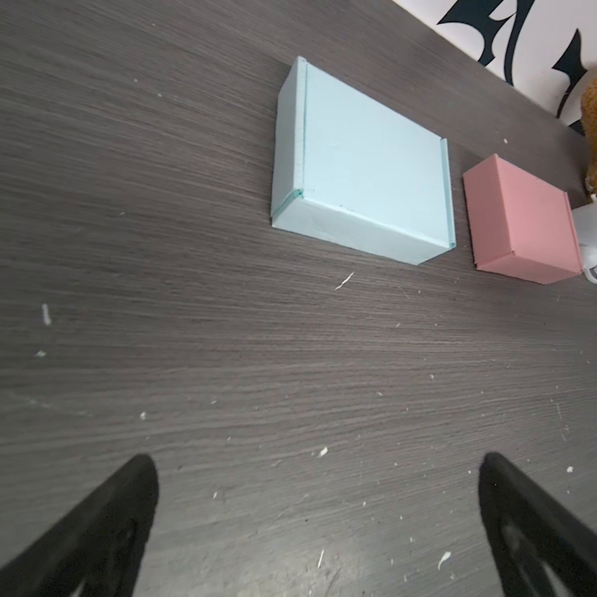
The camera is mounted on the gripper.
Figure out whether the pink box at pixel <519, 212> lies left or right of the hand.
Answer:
Right
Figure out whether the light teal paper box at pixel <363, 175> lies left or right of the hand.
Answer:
Right
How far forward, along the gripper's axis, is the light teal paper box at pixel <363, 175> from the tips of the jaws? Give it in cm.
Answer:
19.3 cm
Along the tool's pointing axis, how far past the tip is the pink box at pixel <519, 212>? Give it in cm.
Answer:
28.4 cm
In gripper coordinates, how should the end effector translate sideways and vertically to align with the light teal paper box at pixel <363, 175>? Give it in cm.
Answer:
3.9 cm to the right, 4.5 cm up
